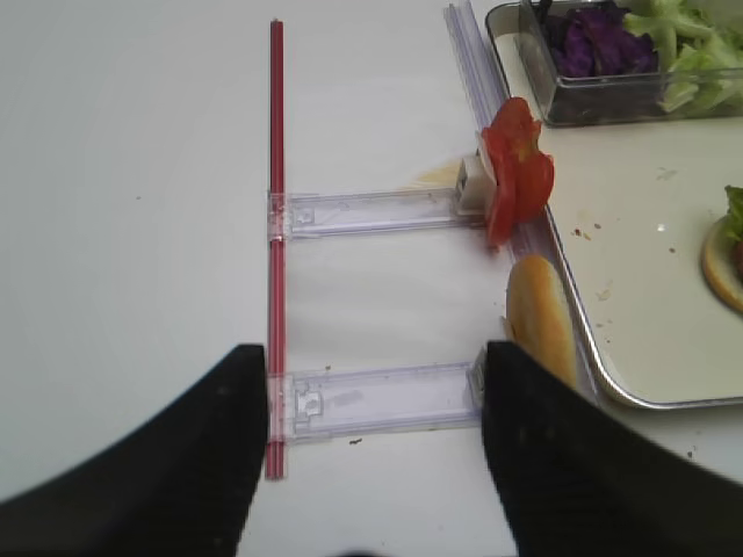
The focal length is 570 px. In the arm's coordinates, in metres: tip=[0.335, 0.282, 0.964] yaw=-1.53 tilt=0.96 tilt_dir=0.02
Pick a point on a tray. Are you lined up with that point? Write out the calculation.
Tray: pixel (639, 197)
Going straight down, the gripper lands at: (360, 528)
Error right in the picture ≈ 0.200 m
Error up in the picture ≈ 0.215 m
Picture right, in the arm's axes = (cos(yaw), sin(yaw)) = (cos(-1.53), sin(-1.53)) = (0.041, -0.999)
Picture up, in the arm's axes = (-sin(yaw), cos(yaw)) = (0.999, 0.041)
Move = error right × picture right + error up × picture up = 0.200 × (0.041, -0.999) + 0.215 × (0.999, 0.041) = (0.223, -0.191) m
Target = tip + move = (0.335, 0.282) + (0.223, -0.191) = (0.558, 0.091) m
Length of the move = √(0.223² + (-0.191)²) = 0.294 m
Lined up (within 0.02 m)? 0.294 ≥ 0.02, so no
